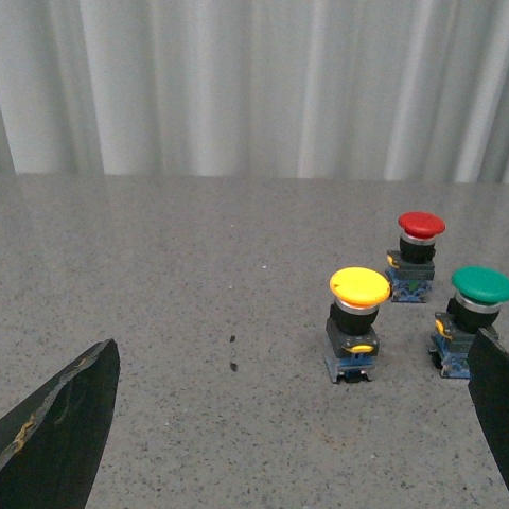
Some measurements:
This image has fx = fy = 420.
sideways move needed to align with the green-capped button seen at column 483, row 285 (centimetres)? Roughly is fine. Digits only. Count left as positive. -14
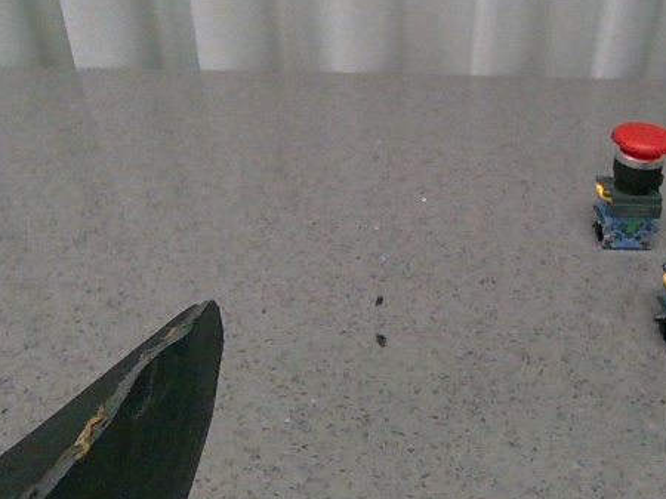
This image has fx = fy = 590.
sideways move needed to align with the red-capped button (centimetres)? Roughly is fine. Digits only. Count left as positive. -14
